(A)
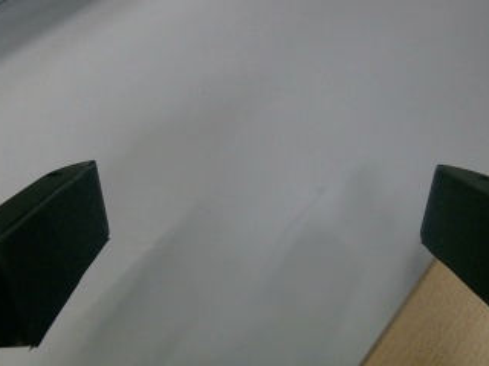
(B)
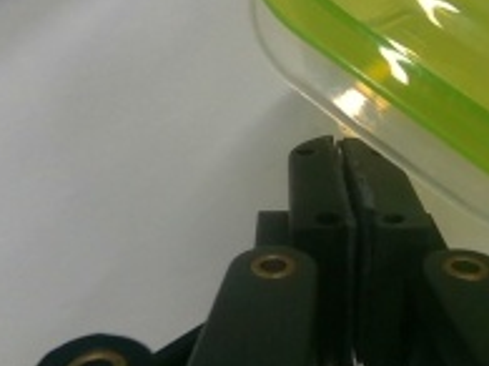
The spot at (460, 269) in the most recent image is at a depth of 8 centimetres.
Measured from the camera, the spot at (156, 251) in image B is 13 centimetres away.
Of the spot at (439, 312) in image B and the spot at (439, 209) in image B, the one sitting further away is the spot at (439, 209) in image B.
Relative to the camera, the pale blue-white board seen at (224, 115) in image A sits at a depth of 15 centimetres.
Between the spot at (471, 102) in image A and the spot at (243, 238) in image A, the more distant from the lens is the spot at (471, 102) in image A.
